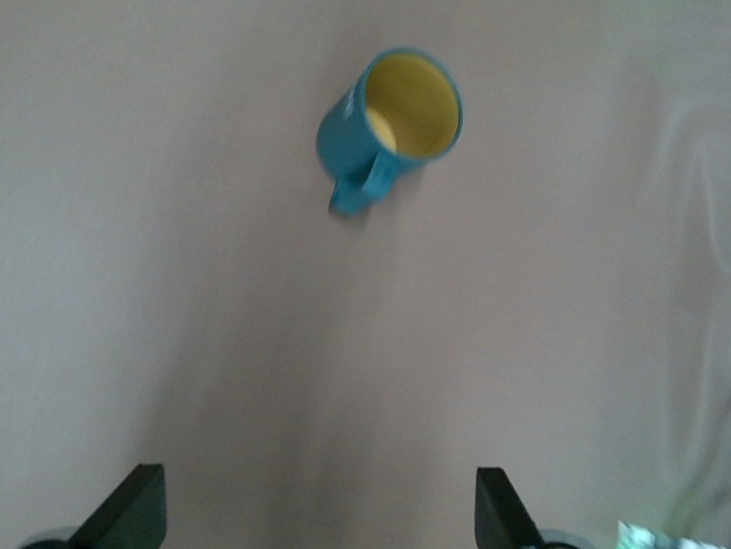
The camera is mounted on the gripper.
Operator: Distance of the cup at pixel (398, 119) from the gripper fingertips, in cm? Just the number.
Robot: 33.5
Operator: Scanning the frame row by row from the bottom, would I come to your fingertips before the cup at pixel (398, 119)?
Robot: yes
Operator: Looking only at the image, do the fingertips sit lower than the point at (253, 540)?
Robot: no
